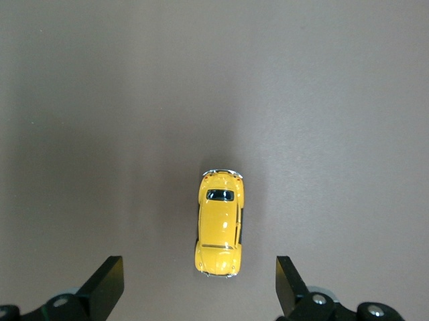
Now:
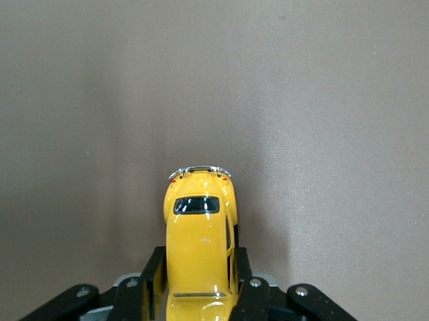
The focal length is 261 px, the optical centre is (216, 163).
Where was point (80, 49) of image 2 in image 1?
[160, 36]
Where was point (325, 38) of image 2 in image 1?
[330, 46]
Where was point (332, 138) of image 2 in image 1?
[325, 115]
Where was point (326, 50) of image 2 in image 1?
[329, 54]
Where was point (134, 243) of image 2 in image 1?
[189, 171]
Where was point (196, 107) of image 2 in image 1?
[238, 85]
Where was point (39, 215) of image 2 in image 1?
[127, 148]
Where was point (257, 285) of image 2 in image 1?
on the gripper
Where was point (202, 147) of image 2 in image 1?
[239, 113]
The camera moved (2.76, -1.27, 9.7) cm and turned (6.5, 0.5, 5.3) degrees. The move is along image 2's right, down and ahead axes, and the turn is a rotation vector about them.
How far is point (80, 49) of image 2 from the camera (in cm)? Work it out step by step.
In image 1: (160, 36)
Lens distortion: small
With the camera's turn undone = (160, 36) rotated by (-6.5, -0.5, -5.3) degrees = (151, 76)
Parallax in x = 151 - 80 = 71 px
Pixels from centre = 151 - 216 = -65 px
Depth = (focal length * move right - pixels from centre * move ahead) / parallax = (261 * 2.76 - (-65) * 9.7) / 71 = (720.36 - (-630.5)) / 71 = 1350.86 / 71 = 19.0 cm
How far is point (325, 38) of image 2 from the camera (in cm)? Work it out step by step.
In image 1: (330, 46)
Lens distortion: small
With the camera's turn undone = (330, 46) rotated by (-6.5, -0.5, -5.3) degrees = (313, 71)
Parallax in y = 71 - 38 = 33 px
Pixels from centre = 71 - 163 = -92 px
Depth = (focal length * move down - pixels from centre * move ahead) / parallax = (261 * (-1.27) - (-92) * 9.7) / 33 = (-331.47 - (-892.4)) / 33 = 560.93 / 33 = 17.0 cm
